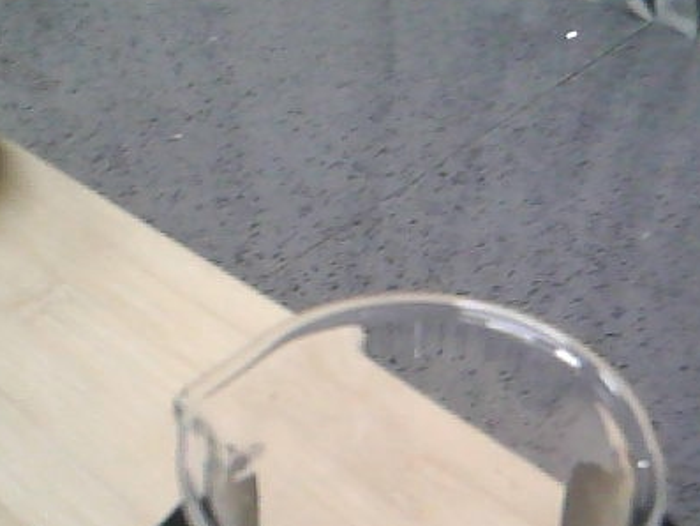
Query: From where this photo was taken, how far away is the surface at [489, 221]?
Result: 34.3 centimeters
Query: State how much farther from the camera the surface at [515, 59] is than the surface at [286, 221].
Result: 11.3 centimeters
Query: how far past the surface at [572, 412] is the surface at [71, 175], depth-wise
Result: 24.6 centimeters
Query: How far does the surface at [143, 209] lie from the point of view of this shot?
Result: 34.3 centimeters
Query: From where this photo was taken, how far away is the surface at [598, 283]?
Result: 31.5 centimeters
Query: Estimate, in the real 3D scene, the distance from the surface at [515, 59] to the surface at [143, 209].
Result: 21.7 centimeters
